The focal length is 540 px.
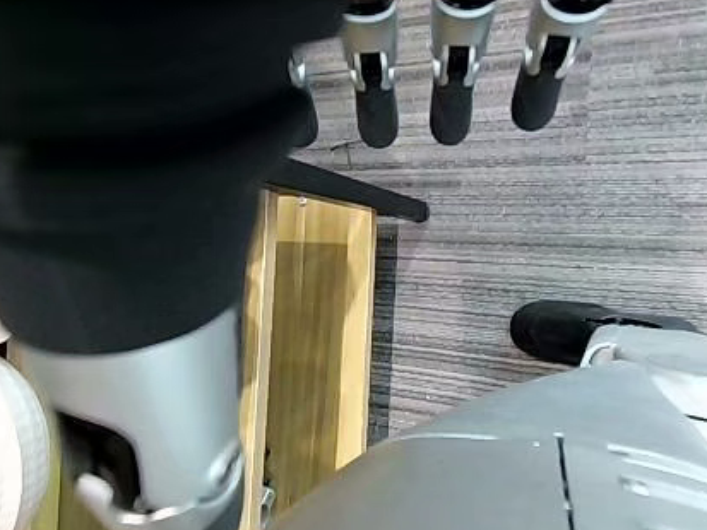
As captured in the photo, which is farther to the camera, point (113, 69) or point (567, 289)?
point (567, 289)

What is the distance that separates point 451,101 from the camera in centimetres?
18.0

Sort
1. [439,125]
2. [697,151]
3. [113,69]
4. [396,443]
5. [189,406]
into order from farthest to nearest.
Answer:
1. [697,151]
2. [439,125]
3. [396,443]
4. [189,406]
5. [113,69]

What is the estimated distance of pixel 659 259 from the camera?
0.528 m

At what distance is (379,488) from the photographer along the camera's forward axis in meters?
0.092

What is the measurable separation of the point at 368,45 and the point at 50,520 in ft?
0.840

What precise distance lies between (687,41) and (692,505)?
1.856ft

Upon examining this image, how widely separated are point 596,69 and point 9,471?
1.923 ft

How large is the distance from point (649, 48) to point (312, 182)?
15.17 inches

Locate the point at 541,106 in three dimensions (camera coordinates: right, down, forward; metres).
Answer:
(0.064, -0.054, 0.181)

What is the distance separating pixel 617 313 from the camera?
533 millimetres

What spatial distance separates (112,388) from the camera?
0.195 ft

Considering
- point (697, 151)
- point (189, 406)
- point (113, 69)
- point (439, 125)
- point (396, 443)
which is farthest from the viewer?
point (697, 151)

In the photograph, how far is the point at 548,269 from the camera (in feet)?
1.867

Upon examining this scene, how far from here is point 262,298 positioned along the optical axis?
393 millimetres

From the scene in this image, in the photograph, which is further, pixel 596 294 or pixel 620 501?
pixel 596 294

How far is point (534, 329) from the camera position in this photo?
0.552 metres

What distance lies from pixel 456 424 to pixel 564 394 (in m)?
0.058

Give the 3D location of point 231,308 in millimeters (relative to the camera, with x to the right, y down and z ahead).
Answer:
(-15, 5, 65)

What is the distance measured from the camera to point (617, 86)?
541 mm

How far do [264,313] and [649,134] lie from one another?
16.49 inches

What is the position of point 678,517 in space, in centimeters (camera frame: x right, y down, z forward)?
(5.2, 4.0, 8.7)

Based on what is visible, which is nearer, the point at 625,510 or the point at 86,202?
the point at 86,202
